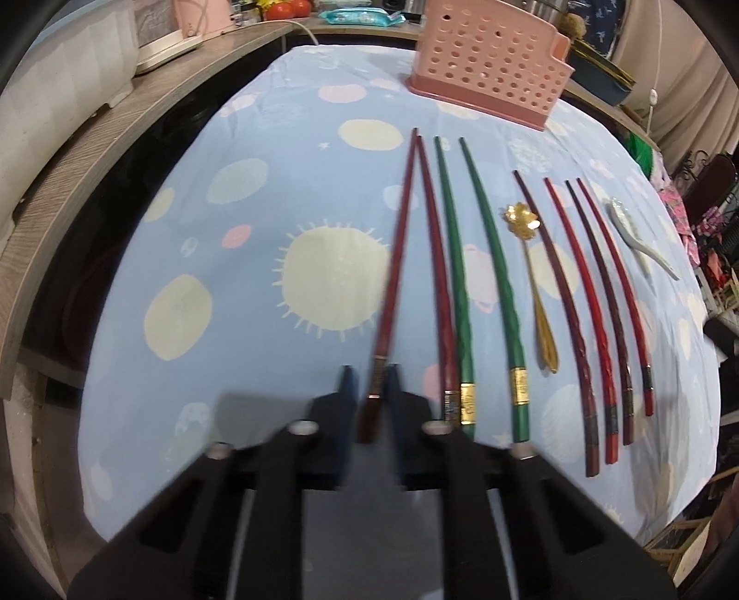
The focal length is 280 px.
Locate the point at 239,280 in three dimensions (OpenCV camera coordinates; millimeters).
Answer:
(-70, -10, 141)

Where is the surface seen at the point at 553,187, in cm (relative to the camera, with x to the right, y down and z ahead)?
(16.7, -10.3, 20.6)

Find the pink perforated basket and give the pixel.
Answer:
[485, 60]

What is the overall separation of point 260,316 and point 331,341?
38 millimetres

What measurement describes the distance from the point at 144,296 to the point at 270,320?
0.09 m

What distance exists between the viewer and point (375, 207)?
16.9 cm

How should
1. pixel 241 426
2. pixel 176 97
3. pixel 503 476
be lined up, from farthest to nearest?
pixel 176 97 > pixel 241 426 > pixel 503 476

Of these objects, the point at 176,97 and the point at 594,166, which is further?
the point at 594,166

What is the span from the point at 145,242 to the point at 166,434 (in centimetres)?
12.7

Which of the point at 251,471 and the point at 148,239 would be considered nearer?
the point at 251,471

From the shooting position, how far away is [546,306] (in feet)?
0.50

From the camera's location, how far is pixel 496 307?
14.8cm

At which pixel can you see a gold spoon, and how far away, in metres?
(530,276), 0.160 metres

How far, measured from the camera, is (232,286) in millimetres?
139

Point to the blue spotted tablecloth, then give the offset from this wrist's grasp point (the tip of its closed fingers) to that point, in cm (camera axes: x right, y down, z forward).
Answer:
[221,258], offset (-8.4, -5.8, 1.5)

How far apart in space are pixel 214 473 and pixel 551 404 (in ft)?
0.51

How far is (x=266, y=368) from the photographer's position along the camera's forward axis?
0.405ft

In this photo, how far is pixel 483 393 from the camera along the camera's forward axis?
12.7 centimetres

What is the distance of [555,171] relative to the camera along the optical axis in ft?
0.72

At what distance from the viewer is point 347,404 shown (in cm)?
9.4

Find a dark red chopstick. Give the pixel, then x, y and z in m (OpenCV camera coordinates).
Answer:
(396,258), at (0.015, -0.023, 0.155)
